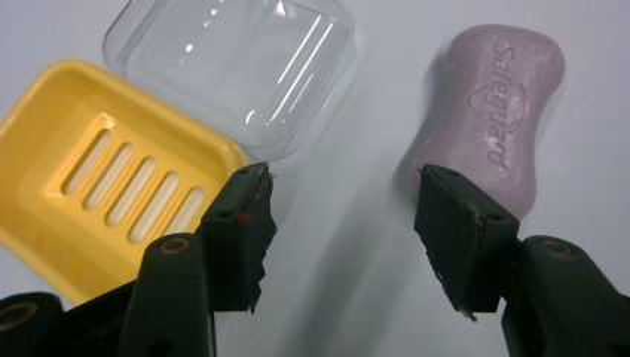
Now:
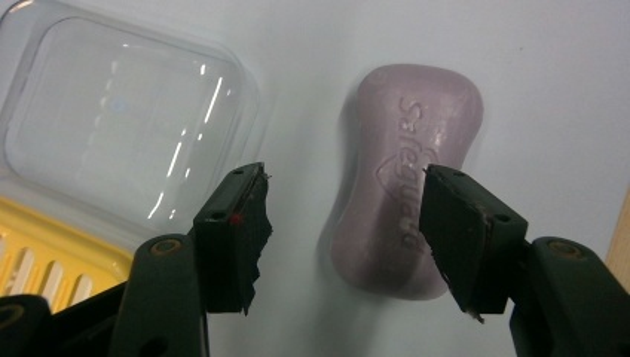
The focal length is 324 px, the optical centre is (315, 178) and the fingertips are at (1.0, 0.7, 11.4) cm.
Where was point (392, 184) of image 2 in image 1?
[482, 109]
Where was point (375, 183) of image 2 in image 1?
[465, 107]
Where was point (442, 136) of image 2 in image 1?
[531, 74]
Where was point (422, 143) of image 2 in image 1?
[513, 79]
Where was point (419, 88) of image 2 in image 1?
[513, 36]
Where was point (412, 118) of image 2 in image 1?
[505, 58]
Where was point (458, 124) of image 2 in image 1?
[546, 68]
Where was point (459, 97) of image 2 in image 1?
[548, 47]
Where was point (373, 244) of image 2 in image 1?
[461, 156]
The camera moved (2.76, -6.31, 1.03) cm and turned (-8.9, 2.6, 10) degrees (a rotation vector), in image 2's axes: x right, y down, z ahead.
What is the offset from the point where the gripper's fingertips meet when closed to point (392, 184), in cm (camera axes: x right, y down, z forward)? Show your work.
Match in image 1: (482, 109)
Lens distortion: small
With the camera's turn undone = (482, 109) rotated by (8.9, -2.6, -10) degrees = (453, 28)
Disparity in y = 28 - 184 = -156 px
Pixels from centre = 28 - 178 = -150 px
Depth = (focal length * move down - pixels from centre * move ahead) / disparity = (324 * (-6.31) - (-150) * 1.03) / (-156) = (-2044.44 - (-154.5)) / (-156) = -1889.94 / (-156) = 12.1 cm
Right of the camera = (x - centre x) * depth / focal length = (392 - 315) * 12.1 / 324 = 2.9 cm
Down from the camera = (y - centre y) * depth / focal length = (184 - 178) * 12.1 / 324 = 0.2 cm
Offset = (right, down, depth) - fingertips = (2.9, 0.2, 12.1) - (1.0, 0.7, 11.4) = (1.9, -0.5, 0.7) cm
Between the fingers? maybe
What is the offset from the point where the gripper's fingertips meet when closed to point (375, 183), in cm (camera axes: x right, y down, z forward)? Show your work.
Match in image 1: (465, 107)
Lens distortion: small
With the camera's turn undone = (465, 107) rotated by (8.9, -2.6, -10) degrees = (436, 29)
Disparity in y = 29 - 183 = -154 px
Pixels from centre = 29 - 178 = -149 px
Depth = (focal length * move down - pixels from centre * move ahead) / disparity = (324 * (-6.31) - (-149) * 1.03) / (-154) = (-2044.44 - (-153.47)) / (-154) = -1890.97 / (-154) = 12.3 cm
Right of the camera = (x - centre x) * depth / focal length = (375 - 315) * 12.3 / 324 = 2.3 cm
Down from the camera = (y - centre y) * depth / focal length = (183 - 178) * 12.3 / 324 = 0.2 cm
Offset = (right, down, depth) - fingertips = (2.3, 0.2, 12.3) - (1.0, 0.7, 11.4) = (1.3, -0.5, 0.9) cm
Between the fingers? maybe
